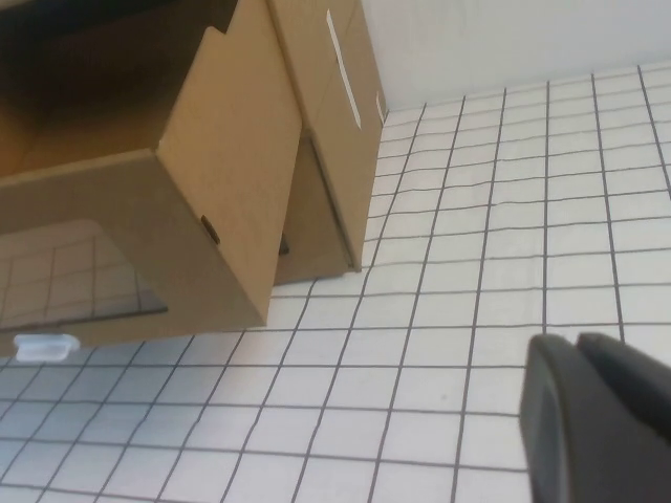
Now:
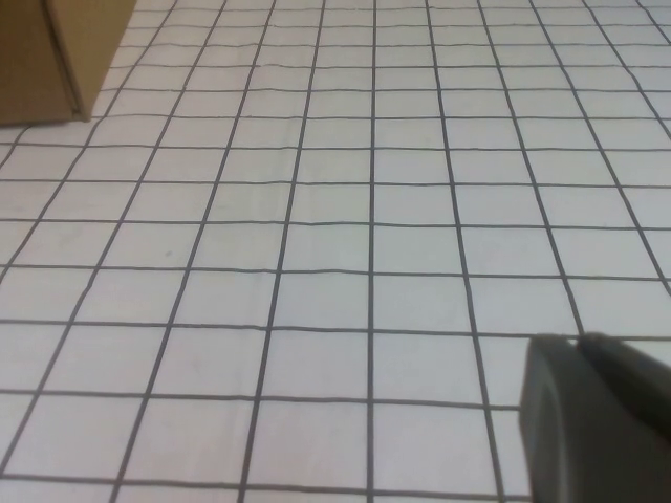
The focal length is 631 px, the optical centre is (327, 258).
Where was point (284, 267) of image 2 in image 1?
hidden
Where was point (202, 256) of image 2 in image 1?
[473, 400]
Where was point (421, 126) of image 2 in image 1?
[663, 258]
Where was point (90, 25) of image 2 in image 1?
[355, 192]
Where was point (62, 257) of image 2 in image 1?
[361, 400]
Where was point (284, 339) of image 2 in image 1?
hidden
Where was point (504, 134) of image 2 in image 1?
out of view
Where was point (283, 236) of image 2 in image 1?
hidden
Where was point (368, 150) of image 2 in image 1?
[612, 287]
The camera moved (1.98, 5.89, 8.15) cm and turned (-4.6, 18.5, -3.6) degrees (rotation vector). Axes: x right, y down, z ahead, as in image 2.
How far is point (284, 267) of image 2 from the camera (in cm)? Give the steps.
Same point in image 1: hidden, so can't triangulate
Estimated depth ≈ 32.4 cm
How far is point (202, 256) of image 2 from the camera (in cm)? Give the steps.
Same point in image 1: (473, 400)
Lens distortion: small
Without the rotation = (473, 400) rotated by (4.6, -18.5, 3.6) degrees = (259, 347)
Disparity in y = 347 - 256 = 91 px
Pixels from centre = 347 - 258 = 89 px
Depth = (focal length * move down - pixels from centre * move ahead) / disparity = (631 * 5.89 - 89 * 8.15) / 91 = (3716.59 - 725.35) / 91 = 2991.24 / 91 = 32.9 cm
